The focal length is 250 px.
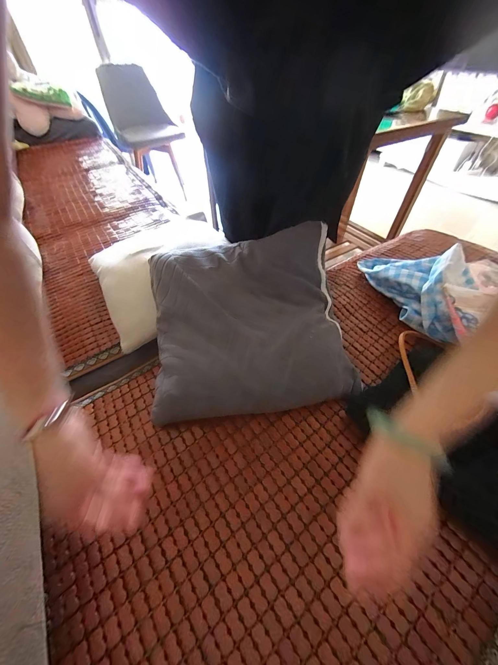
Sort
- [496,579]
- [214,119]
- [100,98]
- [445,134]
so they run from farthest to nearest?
[100,98] → [445,134] → [214,119] → [496,579]

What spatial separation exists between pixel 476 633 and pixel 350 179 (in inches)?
26.38

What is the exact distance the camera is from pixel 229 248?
1.809 feet

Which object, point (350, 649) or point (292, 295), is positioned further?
point (292, 295)

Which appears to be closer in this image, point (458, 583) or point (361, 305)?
point (458, 583)

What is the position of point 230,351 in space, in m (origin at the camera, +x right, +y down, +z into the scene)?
(-0.036, 0.037, 0.473)

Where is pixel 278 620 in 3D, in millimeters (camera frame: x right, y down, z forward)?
(37, 369, 315)

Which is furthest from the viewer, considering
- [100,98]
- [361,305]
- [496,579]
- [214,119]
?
[100,98]

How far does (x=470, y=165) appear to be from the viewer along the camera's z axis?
6.396 feet

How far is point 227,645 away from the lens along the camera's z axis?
305 millimetres

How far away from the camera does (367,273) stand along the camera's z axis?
67.6cm

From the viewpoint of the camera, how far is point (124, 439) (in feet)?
1.503

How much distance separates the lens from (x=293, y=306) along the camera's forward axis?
0.512 meters

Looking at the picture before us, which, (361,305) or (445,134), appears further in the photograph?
(445,134)

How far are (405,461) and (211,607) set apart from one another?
1.090ft

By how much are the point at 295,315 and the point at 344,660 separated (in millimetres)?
477

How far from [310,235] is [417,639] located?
2.002ft

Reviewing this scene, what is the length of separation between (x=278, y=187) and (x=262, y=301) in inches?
12.26

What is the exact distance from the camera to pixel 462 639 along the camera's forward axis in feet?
0.983

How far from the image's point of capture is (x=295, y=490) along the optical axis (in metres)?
0.399

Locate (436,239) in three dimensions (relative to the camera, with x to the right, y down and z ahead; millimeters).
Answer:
(668, -330, 873)

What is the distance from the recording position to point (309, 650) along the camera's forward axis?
299 millimetres

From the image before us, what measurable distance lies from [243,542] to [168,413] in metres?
0.237
